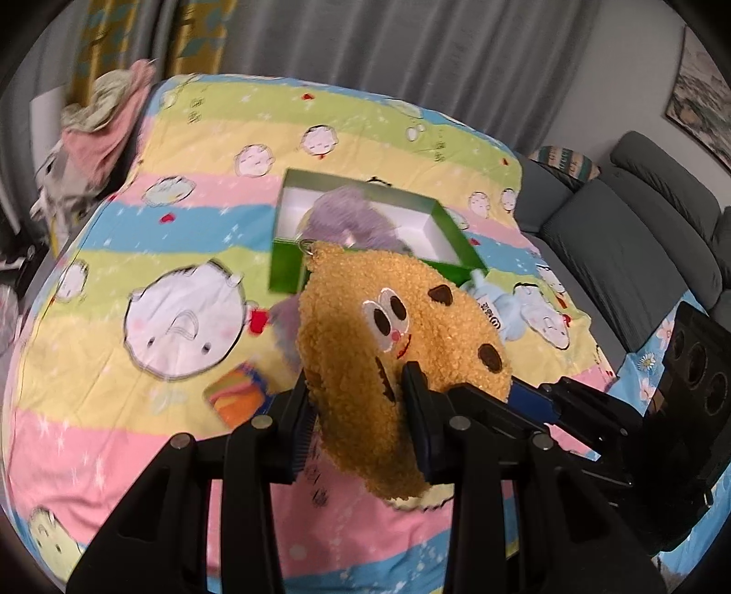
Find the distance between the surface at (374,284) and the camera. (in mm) Depth: 131 mm.
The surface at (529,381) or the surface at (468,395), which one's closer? The surface at (468,395) sits closer.
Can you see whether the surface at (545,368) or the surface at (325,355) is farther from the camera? The surface at (545,368), by depth.
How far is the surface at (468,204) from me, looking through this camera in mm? Depth: 689 mm.
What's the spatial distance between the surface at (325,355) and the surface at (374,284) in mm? Roughly 49 mm in a straight line.
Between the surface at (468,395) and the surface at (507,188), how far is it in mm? Just about 799 mm.
